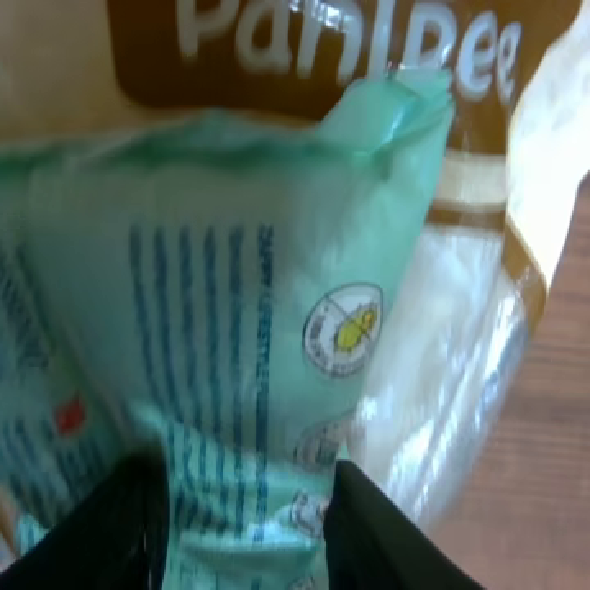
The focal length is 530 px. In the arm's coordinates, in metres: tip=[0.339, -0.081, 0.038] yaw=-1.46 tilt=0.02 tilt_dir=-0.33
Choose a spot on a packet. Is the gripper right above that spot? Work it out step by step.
Packet: at (12, 71)
Where the gripper would land: (232, 484)
Offset right in the image ≈ -0.043 m
Offset up in the image ≈ 0.067 m
Image right, in the arm's axes = (cos(yaw), sin(yaw)) = (cos(-1.46), sin(-1.46)) = (0.111, -0.994)
Image up, in the arm's axes = (-sin(yaw), cos(yaw)) = (0.994, 0.111)
Move = offset right × image right + offset up × image up = -0.043 × (0.111, -0.994) + 0.067 × (0.994, 0.111) = (0.062, 0.050) m
Target = tip + move = (0.339, -0.081) + (0.062, 0.050) = (0.401, -0.031) m
Distance to move = √(0.062² + 0.050²) = 0.080 m
Lined up (within 0.02 m)? 0.080 ≥ 0.02, so no
